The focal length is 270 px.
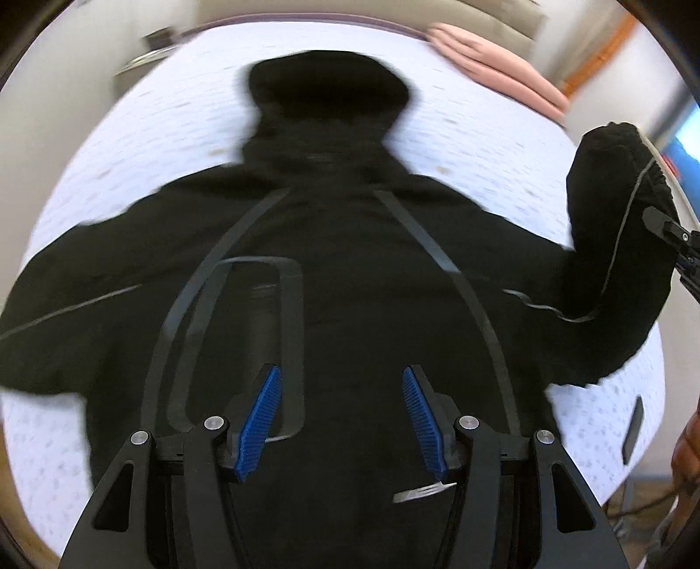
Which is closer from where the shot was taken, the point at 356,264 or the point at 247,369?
the point at 247,369

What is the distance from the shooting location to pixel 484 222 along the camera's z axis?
0.320 meters

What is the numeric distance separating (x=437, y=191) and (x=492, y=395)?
0.253 m

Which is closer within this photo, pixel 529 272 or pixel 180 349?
pixel 180 349

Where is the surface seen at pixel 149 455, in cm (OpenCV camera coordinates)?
(-5.6, 4.5, 5.2)

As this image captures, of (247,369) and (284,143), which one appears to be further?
(284,143)

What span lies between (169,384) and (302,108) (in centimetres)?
38.5

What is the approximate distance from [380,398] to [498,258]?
232 mm

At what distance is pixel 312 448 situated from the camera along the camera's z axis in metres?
0.189

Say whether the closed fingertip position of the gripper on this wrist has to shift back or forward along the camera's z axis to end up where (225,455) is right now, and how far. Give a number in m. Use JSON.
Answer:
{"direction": "back", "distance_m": 0.068}

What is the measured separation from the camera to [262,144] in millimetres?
284

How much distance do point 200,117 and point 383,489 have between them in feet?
1.860

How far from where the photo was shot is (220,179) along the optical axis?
0.259 metres

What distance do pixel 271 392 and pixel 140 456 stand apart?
0.058 metres

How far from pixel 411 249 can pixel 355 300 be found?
86mm

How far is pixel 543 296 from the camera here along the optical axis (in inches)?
11.64

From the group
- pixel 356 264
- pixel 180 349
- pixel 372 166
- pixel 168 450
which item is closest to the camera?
pixel 168 450

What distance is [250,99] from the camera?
292 mm

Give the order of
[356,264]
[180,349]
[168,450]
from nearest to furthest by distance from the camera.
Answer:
[168,450], [180,349], [356,264]

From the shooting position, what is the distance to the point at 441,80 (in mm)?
581

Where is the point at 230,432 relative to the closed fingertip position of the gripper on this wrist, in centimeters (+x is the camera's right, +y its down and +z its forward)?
(-3.4, 0.5, -6.1)

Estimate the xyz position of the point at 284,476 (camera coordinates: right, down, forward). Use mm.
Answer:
(-46, 138, 174)

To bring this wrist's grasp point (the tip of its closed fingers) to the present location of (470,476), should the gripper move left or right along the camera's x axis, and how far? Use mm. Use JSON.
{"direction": "right", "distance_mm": 32}

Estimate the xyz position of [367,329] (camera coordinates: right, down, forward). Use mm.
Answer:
(20, 26, 236)

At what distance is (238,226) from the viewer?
0.828ft

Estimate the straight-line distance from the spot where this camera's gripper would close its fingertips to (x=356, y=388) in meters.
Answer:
0.093

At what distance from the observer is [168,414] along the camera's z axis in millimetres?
178
